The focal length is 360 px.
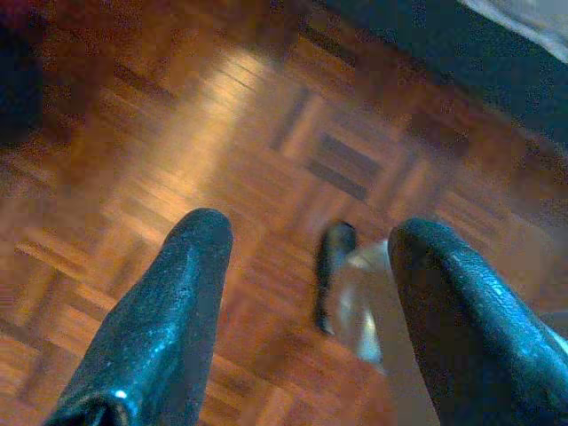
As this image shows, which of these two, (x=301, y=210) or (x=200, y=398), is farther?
(x=301, y=210)

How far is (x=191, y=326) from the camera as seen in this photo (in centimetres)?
6.2

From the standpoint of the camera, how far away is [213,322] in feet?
0.257

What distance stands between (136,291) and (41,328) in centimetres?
75.2

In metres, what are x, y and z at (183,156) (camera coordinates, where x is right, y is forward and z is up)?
(-0.179, 0.640, 0.098)

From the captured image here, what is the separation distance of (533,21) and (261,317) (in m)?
0.612

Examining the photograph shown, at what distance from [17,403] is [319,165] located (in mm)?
716

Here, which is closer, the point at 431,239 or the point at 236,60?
the point at 431,239

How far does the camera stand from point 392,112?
670mm

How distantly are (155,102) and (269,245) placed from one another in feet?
1.067

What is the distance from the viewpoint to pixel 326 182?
0.665 metres

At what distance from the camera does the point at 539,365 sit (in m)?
0.054

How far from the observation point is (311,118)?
0.656m

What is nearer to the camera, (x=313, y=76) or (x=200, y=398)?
(x=200, y=398)

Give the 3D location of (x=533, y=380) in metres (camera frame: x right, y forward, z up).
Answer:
(0.037, 0.053, -0.025)

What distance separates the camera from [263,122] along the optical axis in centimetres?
64.5

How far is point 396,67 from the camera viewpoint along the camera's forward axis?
0.668m

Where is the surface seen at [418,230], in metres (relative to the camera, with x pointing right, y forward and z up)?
(0.033, 0.088, -0.005)

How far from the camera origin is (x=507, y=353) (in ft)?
0.183

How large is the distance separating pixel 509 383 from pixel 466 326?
0.011 meters

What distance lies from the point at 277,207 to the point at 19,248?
0.467 m
